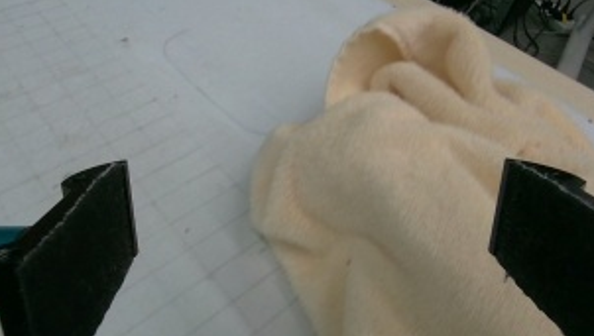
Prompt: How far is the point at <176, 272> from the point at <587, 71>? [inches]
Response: Just about 68.5 in.

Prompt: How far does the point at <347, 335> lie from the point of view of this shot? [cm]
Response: Close to 18.6 cm.

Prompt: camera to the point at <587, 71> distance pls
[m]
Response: It's roughly 1.542 m from the lens.

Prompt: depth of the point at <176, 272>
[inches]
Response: About 8.8 in.

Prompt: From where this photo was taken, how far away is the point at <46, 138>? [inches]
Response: 10.6 in.

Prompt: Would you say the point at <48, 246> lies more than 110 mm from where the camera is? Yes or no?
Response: no

